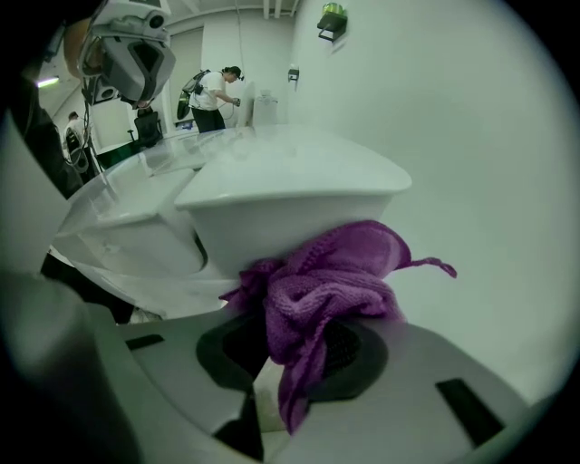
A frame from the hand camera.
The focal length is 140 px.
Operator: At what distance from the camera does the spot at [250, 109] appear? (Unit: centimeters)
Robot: About 79.6 cm.
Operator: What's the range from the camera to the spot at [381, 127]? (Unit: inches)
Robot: It's about 11.4 in away.
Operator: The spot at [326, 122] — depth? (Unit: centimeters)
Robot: Around 60.4 cm.
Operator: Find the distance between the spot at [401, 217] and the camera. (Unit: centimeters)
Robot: 27.8 cm from the camera.
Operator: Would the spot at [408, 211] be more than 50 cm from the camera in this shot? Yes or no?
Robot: no
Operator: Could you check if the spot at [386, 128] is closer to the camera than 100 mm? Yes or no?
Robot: no
